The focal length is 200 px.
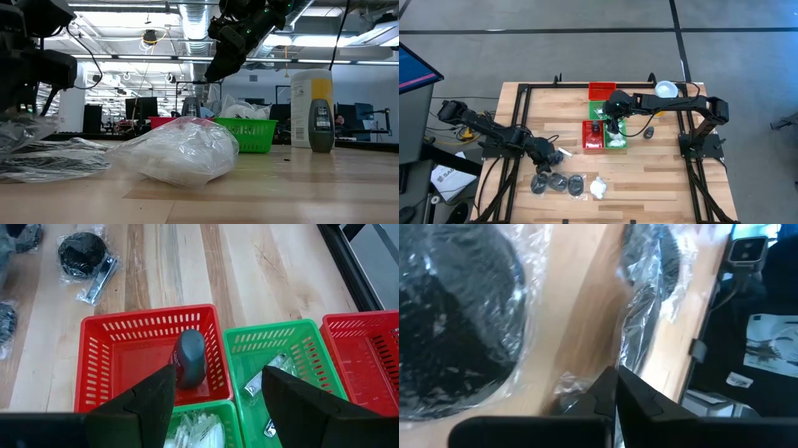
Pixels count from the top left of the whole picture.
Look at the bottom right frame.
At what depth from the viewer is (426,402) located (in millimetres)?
89

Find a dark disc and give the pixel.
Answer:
(452, 330)

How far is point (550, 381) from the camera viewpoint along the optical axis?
0.451 ft

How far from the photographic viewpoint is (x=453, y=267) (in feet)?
0.284

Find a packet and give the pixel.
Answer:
(580,391)

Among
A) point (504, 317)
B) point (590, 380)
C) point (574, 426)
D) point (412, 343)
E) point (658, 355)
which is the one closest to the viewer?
point (574, 426)

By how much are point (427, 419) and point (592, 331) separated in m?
0.107

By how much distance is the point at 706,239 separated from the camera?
0.277 metres

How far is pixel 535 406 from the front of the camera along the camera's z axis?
0.131 meters

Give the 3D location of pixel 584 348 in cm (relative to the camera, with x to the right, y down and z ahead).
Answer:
(-1.1, 0.8, 15.5)

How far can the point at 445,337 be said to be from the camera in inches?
3.48

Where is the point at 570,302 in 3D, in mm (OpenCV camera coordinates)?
(-20, -25, 139)

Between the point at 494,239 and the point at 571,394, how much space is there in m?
0.105

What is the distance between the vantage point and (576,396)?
0.147 meters

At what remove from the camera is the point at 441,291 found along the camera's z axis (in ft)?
0.277

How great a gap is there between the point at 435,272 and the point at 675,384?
28.8cm

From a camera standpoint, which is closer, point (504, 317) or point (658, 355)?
point (504, 317)

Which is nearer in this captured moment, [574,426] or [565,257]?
[574,426]

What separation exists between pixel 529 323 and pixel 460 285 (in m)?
0.040
